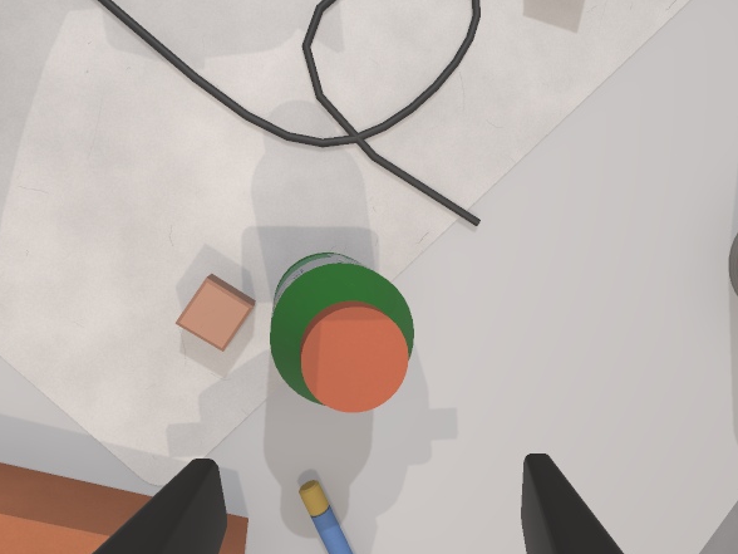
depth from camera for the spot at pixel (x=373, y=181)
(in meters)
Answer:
Depth: 0.286m.
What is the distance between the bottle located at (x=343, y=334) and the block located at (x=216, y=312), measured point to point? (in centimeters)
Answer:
Approximately 10.3cm.
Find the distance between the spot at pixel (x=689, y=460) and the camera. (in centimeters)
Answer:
I'd say 32.3cm.
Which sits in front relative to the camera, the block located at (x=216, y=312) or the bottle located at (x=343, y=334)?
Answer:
The closer one is the bottle.
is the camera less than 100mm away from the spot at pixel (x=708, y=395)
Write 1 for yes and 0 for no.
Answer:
0
